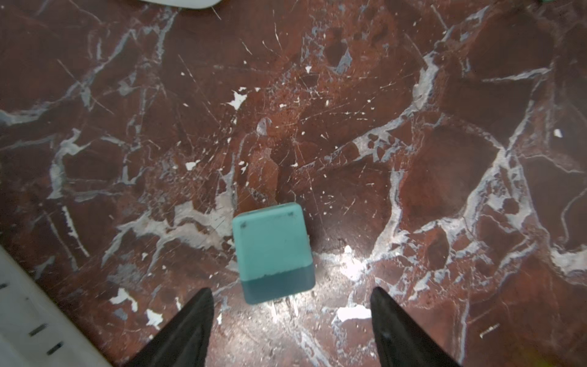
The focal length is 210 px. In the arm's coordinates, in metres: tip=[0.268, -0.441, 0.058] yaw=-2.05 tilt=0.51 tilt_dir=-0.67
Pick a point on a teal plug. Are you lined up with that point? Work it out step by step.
Teal plug: at (273, 254)
Where the gripper would land: (287, 284)
Error right in the image ~ -0.008 m
Error up in the image ~ 0.015 m
Image right, in the arm's axes = (cos(yaw), sin(yaw)) = (cos(-2.05), sin(-2.05)) = (-0.461, -0.887)
Image up, in the arm's axes = (-sin(yaw), cos(yaw)) = (0.887, -0.461)
Move = error right * image right + error up * image up = -0.008 * (-0.461, -0.887) + 0.015 * (0.887, -0.461) = (0.017, 0.000) m
Goal = tip + move = (0.268, -0.441) + (0.017, 0.000) = (0.285, -0.441) m
Length of the move = sqrt(0.017**2 + 0.000**2) = 0.017 m
Lined up (within 0.02 m)? 0.017 < 0.02, so yes
